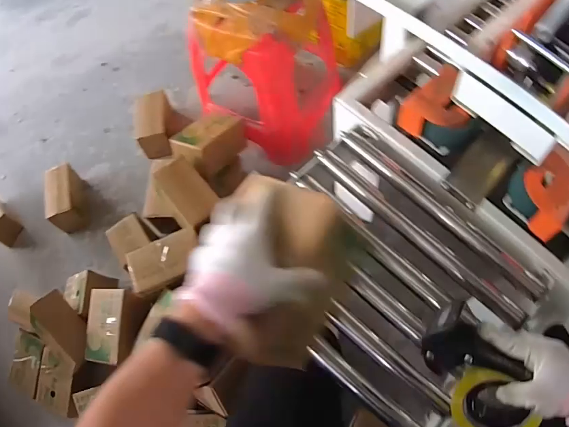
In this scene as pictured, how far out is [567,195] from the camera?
19.23 inches

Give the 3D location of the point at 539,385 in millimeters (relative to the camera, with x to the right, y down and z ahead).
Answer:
(233, 171, 317)

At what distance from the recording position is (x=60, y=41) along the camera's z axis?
180.2cm

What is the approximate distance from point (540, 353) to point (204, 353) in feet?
1.03

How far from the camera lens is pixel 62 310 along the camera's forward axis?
958 millimetres

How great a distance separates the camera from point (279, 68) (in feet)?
3.36

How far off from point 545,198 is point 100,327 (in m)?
0.96

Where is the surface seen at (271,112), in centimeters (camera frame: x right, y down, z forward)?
(-3.9, -27.4, 111.5)

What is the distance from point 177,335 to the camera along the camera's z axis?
327 millimetres

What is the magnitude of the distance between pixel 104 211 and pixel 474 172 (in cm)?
113.4

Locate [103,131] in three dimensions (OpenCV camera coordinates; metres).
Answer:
(-0.689, -0.288, 1.445)

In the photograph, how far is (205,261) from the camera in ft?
1.29

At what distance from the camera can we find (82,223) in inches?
51.10

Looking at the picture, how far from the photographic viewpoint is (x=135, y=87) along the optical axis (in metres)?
1.54

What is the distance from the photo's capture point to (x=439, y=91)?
1.941 feet
